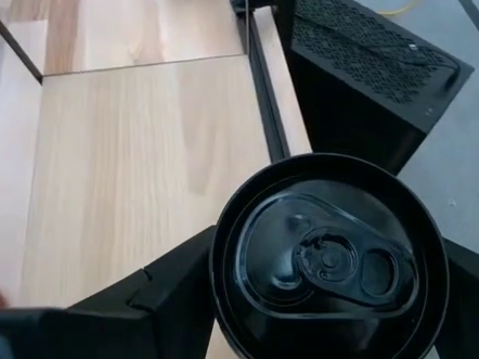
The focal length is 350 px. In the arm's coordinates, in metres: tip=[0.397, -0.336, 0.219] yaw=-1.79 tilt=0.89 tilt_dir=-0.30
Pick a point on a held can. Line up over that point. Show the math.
Held can: at (324, 260)
Where the gripper would land: (317, 241)
Gap right in the picture ≈ -0.006 m
Gap up in the picture ≈ -0.017 m
Picture right, in the arm's axes = (cos(yaw), sin(yaw)) = (cos(-1.79), sin(-1.79)) = (-0.217, -0.976)
Picture up, in the arm's axes = (-sin(yaw), cos(yaw)) = (0.976, -0.217)
Move = gap right × picture right + gap up × picture up = -0.006 × (-0.217, -0.976) + (-0.017) × (0.976, -0.217) = (-0.015, 0.010) m
New position = tip + move = (0.397, -0.336) + (-0.015, 0.010) = (0.382, -0.326) m
Distance to move = √((-0.015)² + 0.010²) = 0.018 m
Lined up before moving (within 0.02 m)? 0.018 < 0.02, so yes
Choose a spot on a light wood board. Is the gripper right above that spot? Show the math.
Light wood board: at (139, 148)
Where the gripper would land: (317, 241)
Gap right in the picture ≈ -0.121 m
Gap up in the picture ≈ 0.138 m
Picture right, in the arm's axes = (cos(yaw), sin(yaw)) = (cos(-1.79), sin(-1.79)) = (-0.217, -0.976)
Picture up, in the arm's axes = (-sin(yaw), cos(yaw)) = (0.976, -0.217)
Move = gap right × picture right + gap up × picture up = -0.121 × (-0.217, -0.976) + 0.138 × (0.976, -0.217) = (0.161, 0.088) m
New position = tip + move = (0.397, -0.336) + (0.161, 0.088) = (0.558, -0.248) m
Distance to move = √(0.161² + 0.088²) = 0.183 m
Lined up (within 0.02 m)? 0.183 ≥ 0.02, so no
